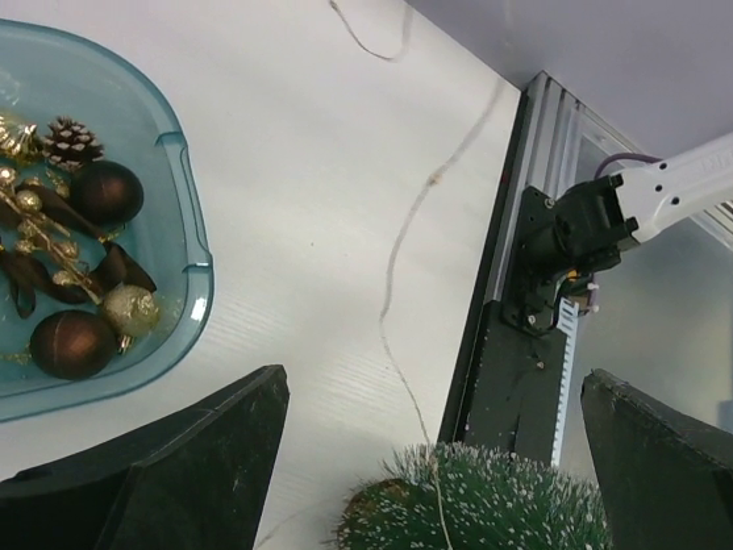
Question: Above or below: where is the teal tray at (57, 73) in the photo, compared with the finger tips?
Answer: above

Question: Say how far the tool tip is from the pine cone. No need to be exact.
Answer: roughly 38 centimetres

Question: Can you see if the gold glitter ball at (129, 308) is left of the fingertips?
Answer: yes

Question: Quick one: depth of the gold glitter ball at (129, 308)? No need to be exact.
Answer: roughly 36 centimetres

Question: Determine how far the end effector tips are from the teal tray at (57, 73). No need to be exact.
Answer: roughly 38 centimetres

